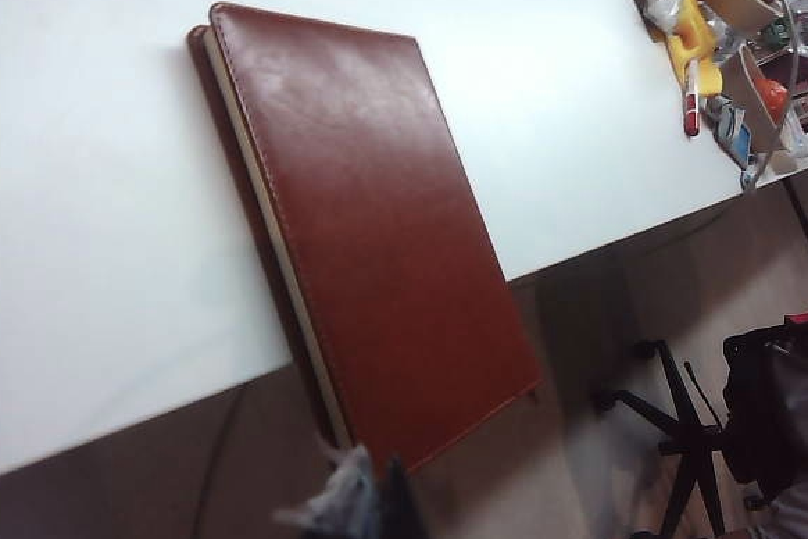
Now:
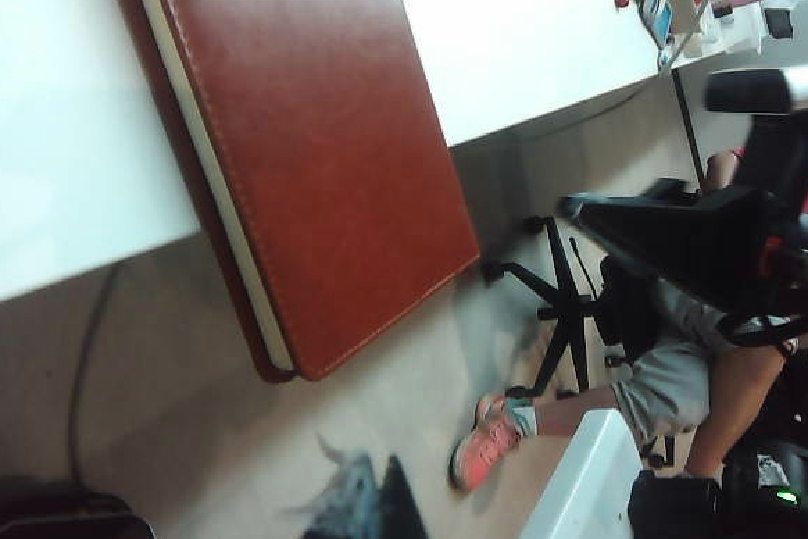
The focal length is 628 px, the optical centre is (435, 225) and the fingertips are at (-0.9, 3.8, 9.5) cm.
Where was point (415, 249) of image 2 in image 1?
[476, 373]
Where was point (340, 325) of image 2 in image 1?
[405, 443]
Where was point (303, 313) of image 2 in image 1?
[371, 429]
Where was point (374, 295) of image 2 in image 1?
[436, 415]
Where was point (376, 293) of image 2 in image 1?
[438, 414]
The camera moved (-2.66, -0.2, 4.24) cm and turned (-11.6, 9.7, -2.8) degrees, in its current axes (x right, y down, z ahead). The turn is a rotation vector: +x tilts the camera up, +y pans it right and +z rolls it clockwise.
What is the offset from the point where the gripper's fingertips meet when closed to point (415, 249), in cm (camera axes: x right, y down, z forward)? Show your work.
Match in image 1: (476, 373)
Lens distortion: small
Corrected for the turn = (476, 373) rotated by (11.6, -9.7, 2.8) degrees = (365, 242)
Parallax in x = 365 - 415 = -50 px
Pixels from centre = 365 - 435 = -70 px
Depth = (focal length * move right - pixels from centre * move ahead) / parallax = (628 * (-2.66) - (-70) * 4.24) / (-50) = (-1670.48 - (-296.8)) / (-50) = -1373.68 / (-50) = 27.5 cm
Right of the camera = (x - centre x) * depth / focal length = (415 - 435) * 27.5 / 628 = -0.9 cm
Down from the camera = (y - centre y) * depth / focal length = (249 - 225) * 27.5 / 628 = 1.1 cm
From the fingertips = (right, down, depth) - fingertips = (-0.9, 1.1, 27.5) - (-0.9, 3.8, 9.5) = (0.0, -2.7, 18.0) cm
Between the fingers? no
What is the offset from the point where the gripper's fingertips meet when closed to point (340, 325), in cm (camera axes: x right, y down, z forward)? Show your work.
Match in image 1: (405, 443)
Lens distortion: small
Corrected for the turn = (405, 443) rotated by (11.6, -9.7, 2.8) degrees = (293, 307)
Parallax in x = 293 - 340 = -47 px
Pixels from centre = 293 - 435 = -142 px
Depth = (focal length * move right - pixels from centre * move ahead) / parallax = (628 * (-2.66) - (-142) * 4.24) / (-47) = (-1670.48 - (-602.08)) / (-47) = -1068.4 / (-47) = 22.7 cm
Right of the camera = (x - centre x) * depth / focal length = (340 - 435) * 22.7 / 628 = -3.4 cm
Down from the camera = (y - centre y) * depth / focal length = (325 - 225) * 22.7 / 628 = 3.6 cm
From the fingertips = (right, down, depth) - fingertips = (-3.4, 3.6, 22.7) - (-0.9, 3.8, 9.5) = (-2.5, -0.2, 13.2) cm
Between the fingers? no
